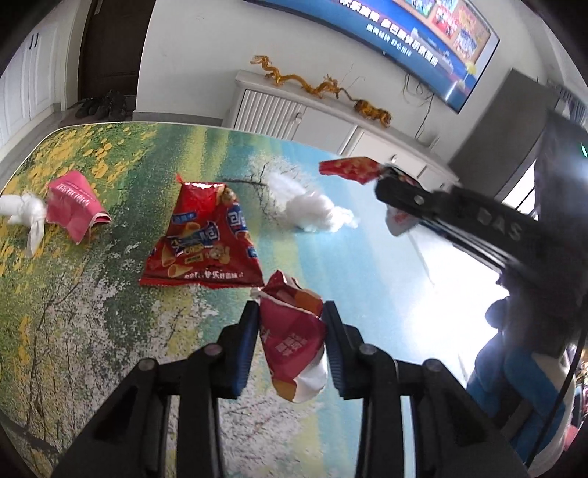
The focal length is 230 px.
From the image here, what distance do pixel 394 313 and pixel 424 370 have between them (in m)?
0.14

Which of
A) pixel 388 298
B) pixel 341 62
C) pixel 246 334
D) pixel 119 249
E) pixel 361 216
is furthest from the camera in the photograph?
pixel 341 62

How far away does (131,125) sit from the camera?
227 millimetres

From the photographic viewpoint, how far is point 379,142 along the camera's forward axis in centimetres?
108.1

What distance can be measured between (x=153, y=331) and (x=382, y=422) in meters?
0.13

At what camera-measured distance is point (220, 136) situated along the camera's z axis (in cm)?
27.0

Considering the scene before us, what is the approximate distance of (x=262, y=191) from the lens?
23.0 cm

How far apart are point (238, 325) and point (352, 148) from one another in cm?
121.8

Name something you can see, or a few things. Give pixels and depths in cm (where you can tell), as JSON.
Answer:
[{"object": "table", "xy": [92, 349]}, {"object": "crumpled red wrapper", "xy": [292, 340], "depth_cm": 10.1}, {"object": "knotted white wad", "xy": [22, 213]}]

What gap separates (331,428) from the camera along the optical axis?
112mm

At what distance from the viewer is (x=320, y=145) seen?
1.07m

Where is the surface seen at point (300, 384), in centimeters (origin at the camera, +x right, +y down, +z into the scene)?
(0.5, 6.3, 9.1)

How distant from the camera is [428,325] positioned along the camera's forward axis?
200 mm

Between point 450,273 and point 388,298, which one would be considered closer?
point 388,298

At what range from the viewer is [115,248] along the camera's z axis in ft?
0.44

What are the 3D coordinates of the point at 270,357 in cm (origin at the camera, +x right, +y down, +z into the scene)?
(-1.0, 5.5, 10.3)

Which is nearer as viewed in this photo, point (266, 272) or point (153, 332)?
point (153, 332)

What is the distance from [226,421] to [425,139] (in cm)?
191.9
